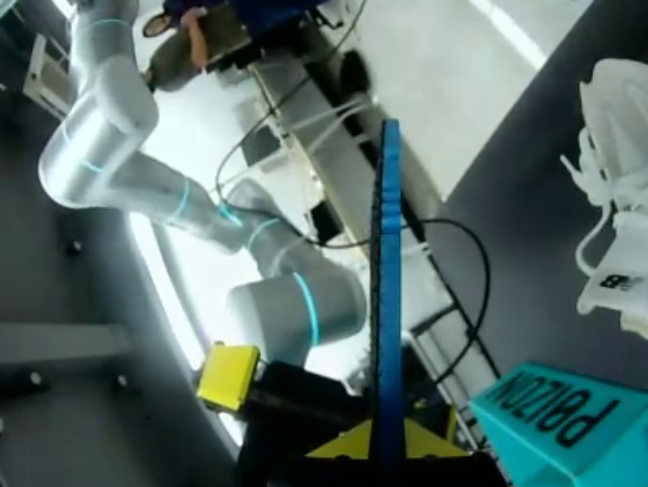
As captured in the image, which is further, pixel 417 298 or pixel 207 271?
pixel 207 271

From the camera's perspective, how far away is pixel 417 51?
1.773m

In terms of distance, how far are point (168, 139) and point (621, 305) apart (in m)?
4.388

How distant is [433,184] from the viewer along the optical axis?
2579mm

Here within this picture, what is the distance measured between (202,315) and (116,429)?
1.457 m

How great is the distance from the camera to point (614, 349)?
31.2cm

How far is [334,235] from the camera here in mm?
2983

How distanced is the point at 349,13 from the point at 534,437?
2807 mm

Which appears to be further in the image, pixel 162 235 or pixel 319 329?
pixel 162 235

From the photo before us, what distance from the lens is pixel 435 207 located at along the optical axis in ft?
9.049

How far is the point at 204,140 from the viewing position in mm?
3696

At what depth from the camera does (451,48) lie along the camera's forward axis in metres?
1.453

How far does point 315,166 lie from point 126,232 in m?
2.087

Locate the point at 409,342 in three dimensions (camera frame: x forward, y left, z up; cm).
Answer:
(264.3, -68.5, -80.4)

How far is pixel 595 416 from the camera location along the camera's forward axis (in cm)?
30.3

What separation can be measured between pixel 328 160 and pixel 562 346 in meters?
3.233

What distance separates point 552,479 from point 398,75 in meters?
2.384

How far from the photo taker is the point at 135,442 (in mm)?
2339

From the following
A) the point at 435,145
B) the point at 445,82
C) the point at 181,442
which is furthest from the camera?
the point at 181,442

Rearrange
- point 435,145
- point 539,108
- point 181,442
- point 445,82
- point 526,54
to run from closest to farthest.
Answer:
1. point 539,108
2. point 526,54
3. point 445,82
4. point 435,145
5. point 181,442

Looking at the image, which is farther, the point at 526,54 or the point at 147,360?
the point at 147,360

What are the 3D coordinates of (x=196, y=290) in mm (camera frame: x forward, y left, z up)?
(3370, 1334, -443)

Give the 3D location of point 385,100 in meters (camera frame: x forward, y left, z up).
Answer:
(2.590, -0.445, 1.171)
